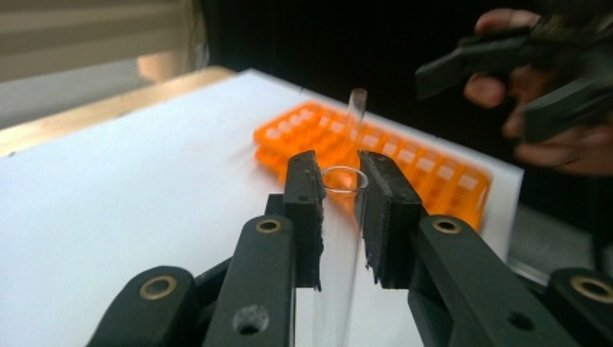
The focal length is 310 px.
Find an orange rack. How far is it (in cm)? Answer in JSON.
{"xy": [311, 127], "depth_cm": 37.5}
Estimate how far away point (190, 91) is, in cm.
56.5
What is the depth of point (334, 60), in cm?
121.4
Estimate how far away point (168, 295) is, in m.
0.056
